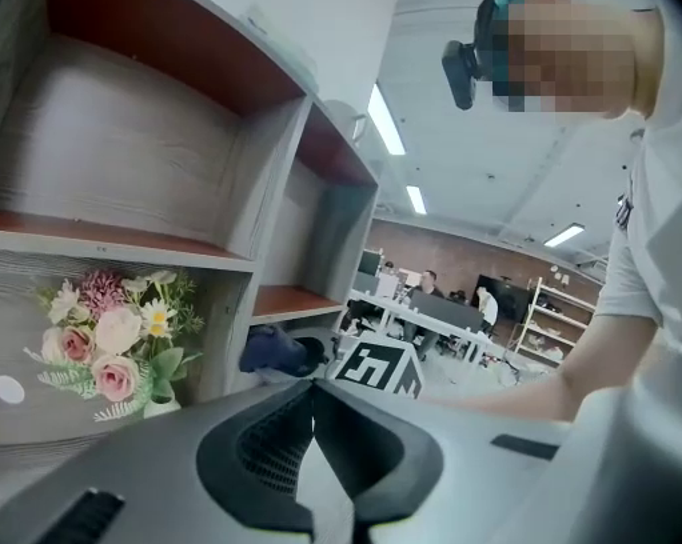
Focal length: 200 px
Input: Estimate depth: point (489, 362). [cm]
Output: 283.7 cm
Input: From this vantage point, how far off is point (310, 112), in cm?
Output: 21.3 cm
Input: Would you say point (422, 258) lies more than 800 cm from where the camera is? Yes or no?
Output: no
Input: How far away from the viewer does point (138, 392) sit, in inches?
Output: 4.2 in
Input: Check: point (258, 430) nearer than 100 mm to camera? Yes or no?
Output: yes
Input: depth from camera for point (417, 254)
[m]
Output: 4.512 m
